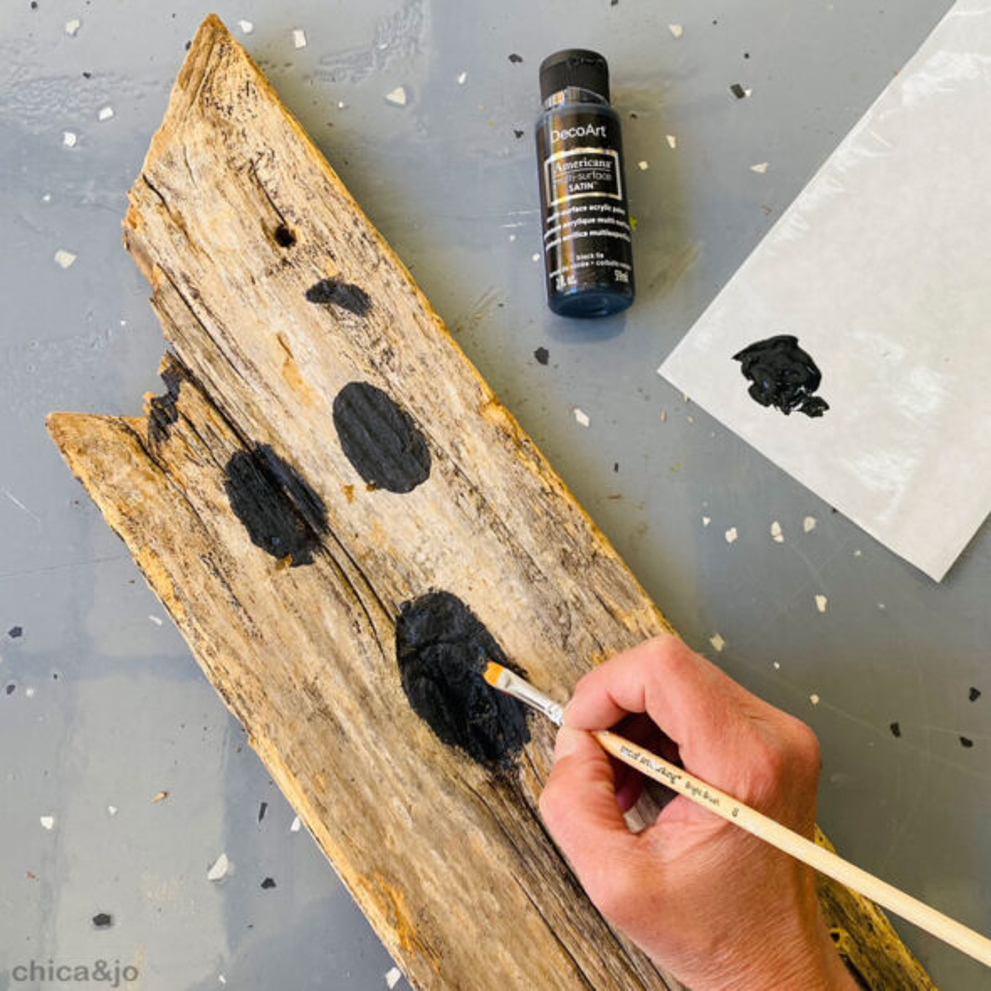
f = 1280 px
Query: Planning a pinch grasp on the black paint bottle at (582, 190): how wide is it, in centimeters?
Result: 3.5
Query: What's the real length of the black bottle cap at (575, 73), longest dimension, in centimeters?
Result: 2.8
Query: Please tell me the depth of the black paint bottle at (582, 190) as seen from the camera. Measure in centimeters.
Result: 52.6
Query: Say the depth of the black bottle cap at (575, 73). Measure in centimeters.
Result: 52.8
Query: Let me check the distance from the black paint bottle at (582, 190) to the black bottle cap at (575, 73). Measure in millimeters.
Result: 49
